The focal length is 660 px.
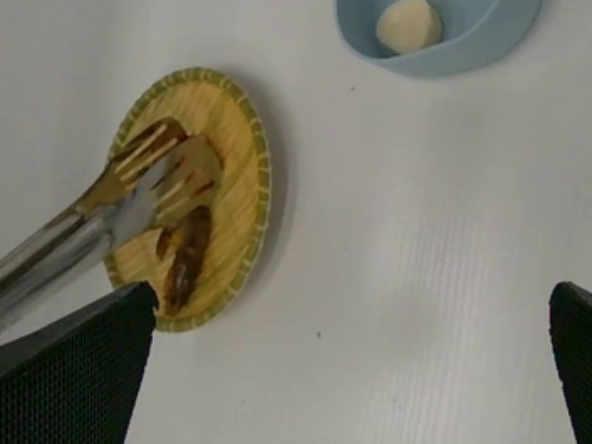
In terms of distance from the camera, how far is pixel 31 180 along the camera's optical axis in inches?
25.10

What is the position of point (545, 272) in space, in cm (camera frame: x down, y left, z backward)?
(2.4, -11.6, -29.6)

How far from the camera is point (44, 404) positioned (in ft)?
0.335

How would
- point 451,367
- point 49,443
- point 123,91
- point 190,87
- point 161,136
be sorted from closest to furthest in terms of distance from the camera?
point 49,443 < point 451,367 < point 161,136 < point 190,87 < point 123,91

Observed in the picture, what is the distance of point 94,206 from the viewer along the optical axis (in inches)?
15.84

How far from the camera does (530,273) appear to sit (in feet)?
0.987

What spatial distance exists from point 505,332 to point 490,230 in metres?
0.050

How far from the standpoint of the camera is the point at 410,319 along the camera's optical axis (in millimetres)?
345

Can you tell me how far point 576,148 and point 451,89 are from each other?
0.248 ft

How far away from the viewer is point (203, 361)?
1.481 feet

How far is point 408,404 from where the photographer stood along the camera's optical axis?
341mm

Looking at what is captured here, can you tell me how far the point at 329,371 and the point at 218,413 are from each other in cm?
9.9

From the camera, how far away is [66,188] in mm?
593

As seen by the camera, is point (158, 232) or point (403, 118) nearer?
point (403, 118)

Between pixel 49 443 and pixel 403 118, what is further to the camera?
pixel 403 118

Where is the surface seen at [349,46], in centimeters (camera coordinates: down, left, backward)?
(-9.0, -2.8, -33.2)

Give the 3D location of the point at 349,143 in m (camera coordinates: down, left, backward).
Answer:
(-0.046, -0.032, -0.382)

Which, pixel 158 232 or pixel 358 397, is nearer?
pixel 358 397

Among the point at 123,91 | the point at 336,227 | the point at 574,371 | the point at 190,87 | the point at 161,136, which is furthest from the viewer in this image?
the point at 123,91

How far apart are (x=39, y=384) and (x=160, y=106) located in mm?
401

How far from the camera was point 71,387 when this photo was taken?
0.111 meters

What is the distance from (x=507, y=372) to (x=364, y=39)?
18.5 centimetres

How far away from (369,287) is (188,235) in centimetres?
14.2
